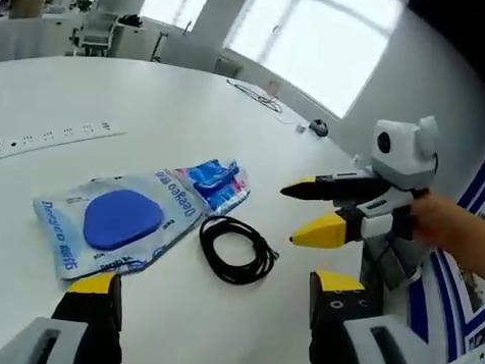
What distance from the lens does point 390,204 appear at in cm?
17.1

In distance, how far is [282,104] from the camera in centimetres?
167.7

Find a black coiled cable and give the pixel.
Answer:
(235, 250)

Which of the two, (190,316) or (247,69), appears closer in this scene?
(190,316)

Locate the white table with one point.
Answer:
[6,92]

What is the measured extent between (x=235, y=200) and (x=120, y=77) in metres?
0.587

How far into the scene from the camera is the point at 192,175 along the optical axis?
1.218 ft

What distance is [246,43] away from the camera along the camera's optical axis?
2233 millimetres

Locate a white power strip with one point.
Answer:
(57, 135)

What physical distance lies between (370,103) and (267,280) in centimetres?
214.9

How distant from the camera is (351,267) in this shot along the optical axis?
1.424 ft

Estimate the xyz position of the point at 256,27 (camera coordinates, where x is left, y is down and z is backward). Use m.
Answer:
(-0.240, -1.861, -2.103)

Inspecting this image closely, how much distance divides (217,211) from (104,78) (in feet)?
1.878

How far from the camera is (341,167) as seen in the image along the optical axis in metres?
1.103

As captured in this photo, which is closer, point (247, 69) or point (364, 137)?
point (364, 137)

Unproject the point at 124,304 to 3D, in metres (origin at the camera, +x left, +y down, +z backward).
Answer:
(0.117, 0.128, -0.170)

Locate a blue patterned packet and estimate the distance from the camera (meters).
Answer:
(215,182), 0.366 meters

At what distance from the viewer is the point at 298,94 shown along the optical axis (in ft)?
6.933

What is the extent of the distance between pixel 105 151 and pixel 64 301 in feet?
1.048

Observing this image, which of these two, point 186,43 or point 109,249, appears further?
point 186,43

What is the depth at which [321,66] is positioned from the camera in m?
1.930
